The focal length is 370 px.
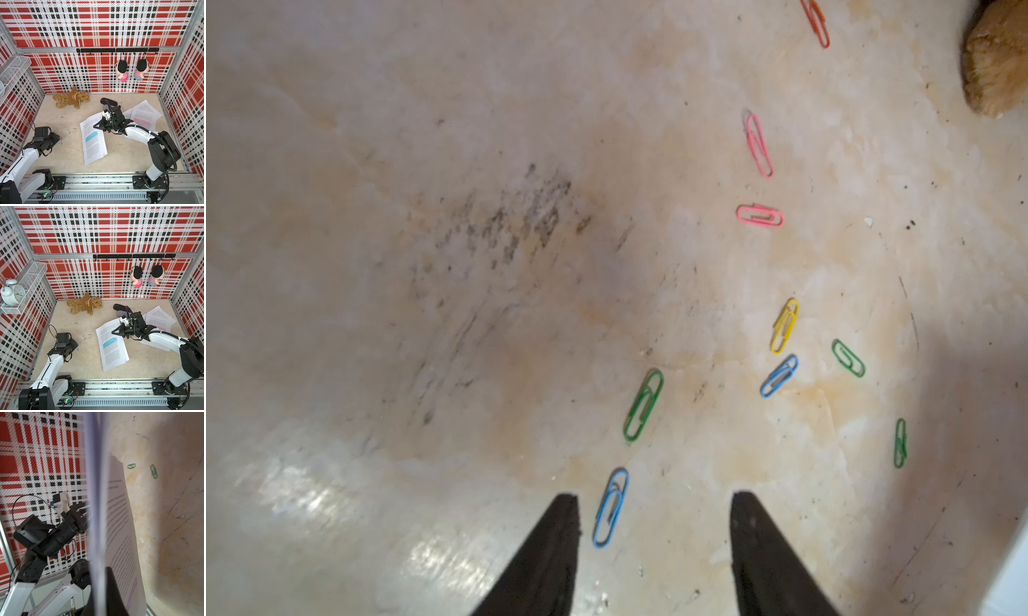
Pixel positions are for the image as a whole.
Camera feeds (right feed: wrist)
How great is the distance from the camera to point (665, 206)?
156 millimetres

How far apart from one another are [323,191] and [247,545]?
0.316ft

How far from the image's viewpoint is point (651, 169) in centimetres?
15.4

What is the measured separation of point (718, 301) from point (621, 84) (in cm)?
9.4

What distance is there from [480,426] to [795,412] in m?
0.147

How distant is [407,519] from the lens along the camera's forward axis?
12.7 centimetres

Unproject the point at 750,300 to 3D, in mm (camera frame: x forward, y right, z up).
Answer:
(172, 65, 4)

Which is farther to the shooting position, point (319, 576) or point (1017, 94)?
point (1017, 94)

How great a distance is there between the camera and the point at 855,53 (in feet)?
0.635

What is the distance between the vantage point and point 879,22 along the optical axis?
7.88 inches

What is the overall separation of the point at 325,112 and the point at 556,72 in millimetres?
73

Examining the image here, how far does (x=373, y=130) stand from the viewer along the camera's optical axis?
123 mm

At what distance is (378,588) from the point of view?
0.125 metres

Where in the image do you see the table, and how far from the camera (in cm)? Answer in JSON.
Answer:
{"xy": [345, 319], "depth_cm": 12.1}

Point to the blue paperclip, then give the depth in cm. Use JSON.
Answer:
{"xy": [610, 506], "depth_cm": 15.0}

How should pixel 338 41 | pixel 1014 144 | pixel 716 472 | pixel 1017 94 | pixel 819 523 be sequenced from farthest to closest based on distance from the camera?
pixel 1014 144
pixel 1017 94
pixel 819 523
pixel 716 472
pixel 338 41

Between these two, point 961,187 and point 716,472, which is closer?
point 716,472

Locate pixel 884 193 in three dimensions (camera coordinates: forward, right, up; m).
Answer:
(0.203, 0.158, 0.063)

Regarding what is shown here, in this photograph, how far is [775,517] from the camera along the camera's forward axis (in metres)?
0.179
